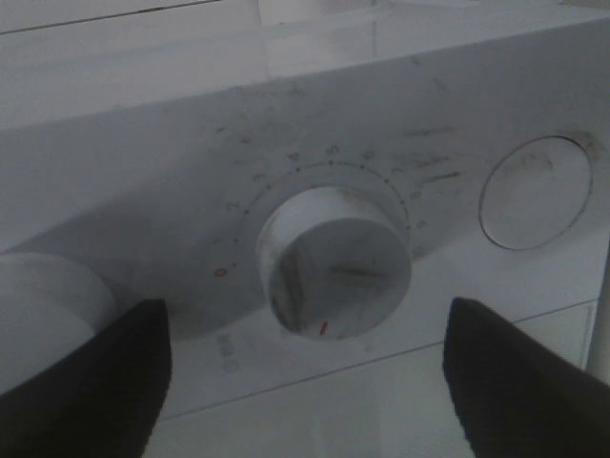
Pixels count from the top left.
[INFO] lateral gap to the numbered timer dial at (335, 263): right by 7 millimetres
